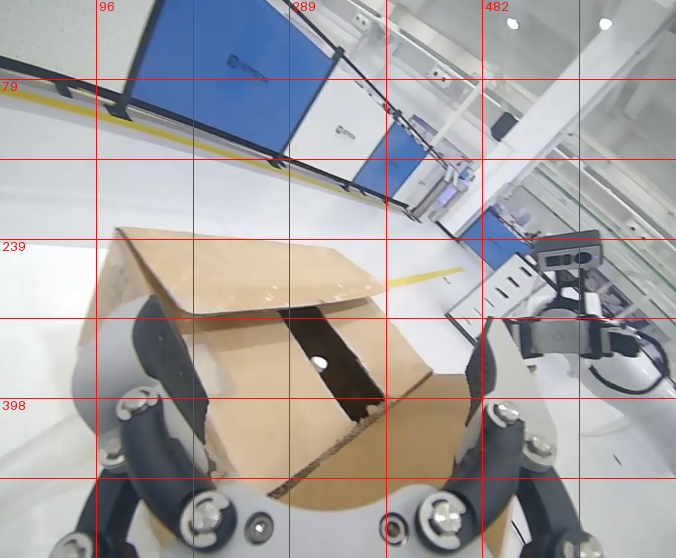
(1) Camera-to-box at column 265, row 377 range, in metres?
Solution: 0.24 m
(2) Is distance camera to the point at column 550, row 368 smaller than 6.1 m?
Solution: yes
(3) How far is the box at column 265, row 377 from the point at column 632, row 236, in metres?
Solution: 6.97 m
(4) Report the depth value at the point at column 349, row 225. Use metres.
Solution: 3.24 m
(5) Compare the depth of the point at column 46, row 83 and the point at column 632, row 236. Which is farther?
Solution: the point at column 632, row 236
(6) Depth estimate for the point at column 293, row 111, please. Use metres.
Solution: 2.79 m
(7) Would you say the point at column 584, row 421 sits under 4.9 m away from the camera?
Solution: yes
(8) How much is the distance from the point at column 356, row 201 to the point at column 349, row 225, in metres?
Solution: 0.85 m
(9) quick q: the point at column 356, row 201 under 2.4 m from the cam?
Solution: no
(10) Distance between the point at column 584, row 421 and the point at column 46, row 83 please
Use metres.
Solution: 5.17 m
